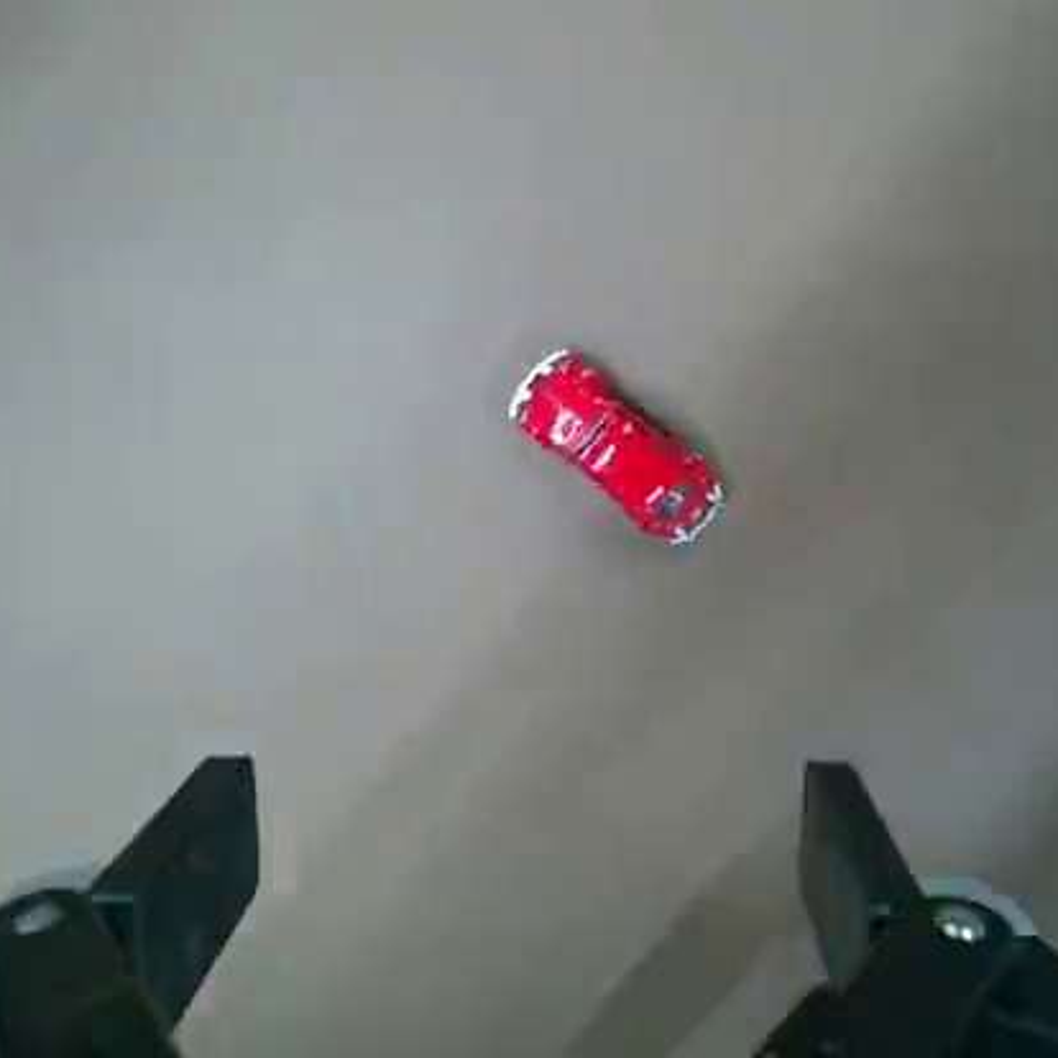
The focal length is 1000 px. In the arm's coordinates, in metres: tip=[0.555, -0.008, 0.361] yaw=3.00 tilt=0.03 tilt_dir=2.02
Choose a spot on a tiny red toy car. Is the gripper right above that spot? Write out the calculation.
Tiny red toy car: at (568, 405)
Where the gripper would land: (572, 461)
Error right in the picture ≈ -0.001 m
Error up in the picture ≈ 0.027 m
Picture right, in the arm's axes = (cos(yaw), sin(yaw)) = (cos(3.00), sin(3.00)) = (-0.990, 0.141)
Picture up, in the arm's axes = (-sin(yaw), cos(yaw)) = (-0.141, -0.990)
Move = error right × picture right + error up × picture up = -0.001 × (-0.990, 0.141) + 0.027 × (-0.141, -0.990) = (-0.003, -0.027) m
New position = tip + move = (0.555, -0.008) + (-0.003, -0.027) = (0.552, -0.035) m
Distance to move = √((-0.003)² + (-0.027)²) = 0.027 m
Lined up (within 0.02 m)? 0.027 ≥ 0.02, so no
